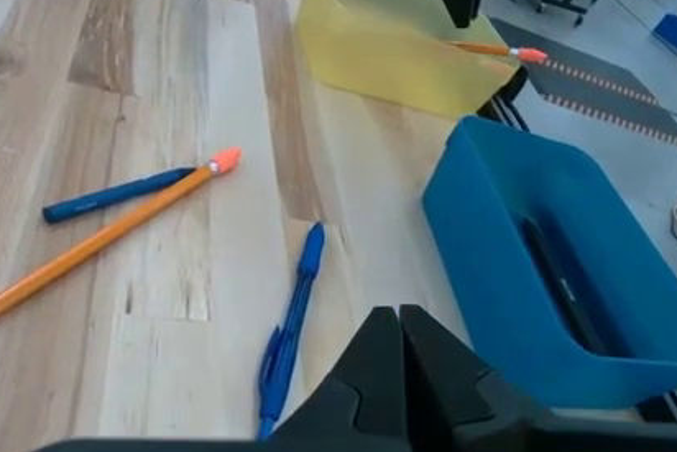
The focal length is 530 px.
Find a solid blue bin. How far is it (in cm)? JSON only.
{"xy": [515, 181], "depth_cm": 40.6}
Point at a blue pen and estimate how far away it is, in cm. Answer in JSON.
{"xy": [281, 349], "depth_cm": 25.0}
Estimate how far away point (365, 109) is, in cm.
44.5
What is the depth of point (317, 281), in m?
0.296
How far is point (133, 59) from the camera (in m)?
0.363
